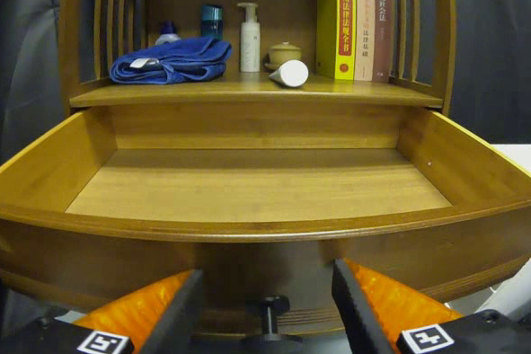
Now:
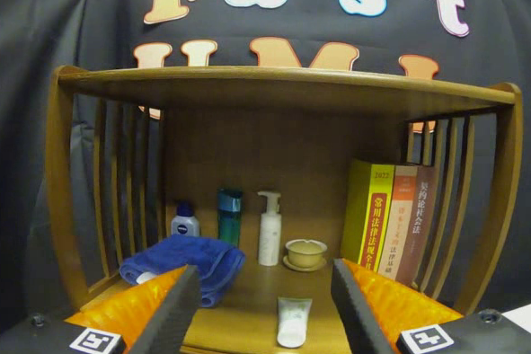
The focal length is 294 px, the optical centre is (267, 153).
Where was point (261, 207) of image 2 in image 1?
[241, 18]
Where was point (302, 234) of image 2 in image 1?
[280, 41]
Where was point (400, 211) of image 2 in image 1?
[365, 0]
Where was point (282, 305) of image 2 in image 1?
[275, 71]
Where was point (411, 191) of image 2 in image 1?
out of view
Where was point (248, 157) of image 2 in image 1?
out of view
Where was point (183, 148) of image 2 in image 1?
out of view
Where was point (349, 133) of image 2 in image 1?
out of view
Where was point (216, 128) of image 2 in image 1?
out of view
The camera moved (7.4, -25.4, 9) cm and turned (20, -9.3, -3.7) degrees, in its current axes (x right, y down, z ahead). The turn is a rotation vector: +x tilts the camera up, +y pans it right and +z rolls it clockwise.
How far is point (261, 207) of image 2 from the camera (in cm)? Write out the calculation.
Match in image 1: (241, 18)
Lens distortion: too large to triangulate
Depth by eye: about 62.9 cm
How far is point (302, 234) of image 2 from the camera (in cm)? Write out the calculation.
Match in image 1: (280, 41)
Lens distortion: too large to triangulate
Depth by eye: about 62.1 cm
